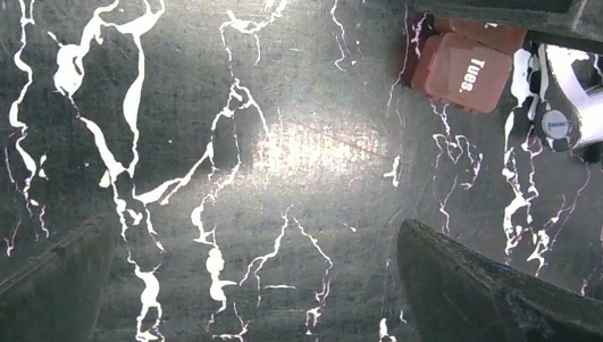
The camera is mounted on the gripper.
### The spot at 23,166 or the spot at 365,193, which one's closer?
The spot at 23,166

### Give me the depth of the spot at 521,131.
273 millimetres

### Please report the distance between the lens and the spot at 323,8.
220 millimetres

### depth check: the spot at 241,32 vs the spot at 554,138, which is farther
The spot at 554,138

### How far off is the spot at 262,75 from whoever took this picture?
221 millimetres

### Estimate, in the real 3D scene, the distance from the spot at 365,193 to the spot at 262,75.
81 millimetres

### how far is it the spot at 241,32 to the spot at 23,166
110 millimetres

